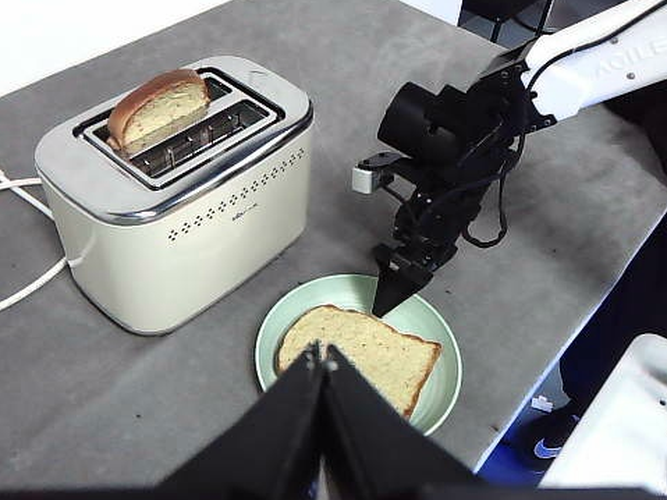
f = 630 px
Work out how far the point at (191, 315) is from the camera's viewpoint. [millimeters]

633 mm, roughly.

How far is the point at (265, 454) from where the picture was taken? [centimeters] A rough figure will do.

Roughly 9 cm.

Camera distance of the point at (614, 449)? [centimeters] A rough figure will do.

The depth is 59 cm.

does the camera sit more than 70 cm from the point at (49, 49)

yes

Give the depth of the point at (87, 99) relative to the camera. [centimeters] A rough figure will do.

The depth is 88 cm.

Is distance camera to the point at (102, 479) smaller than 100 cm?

yes

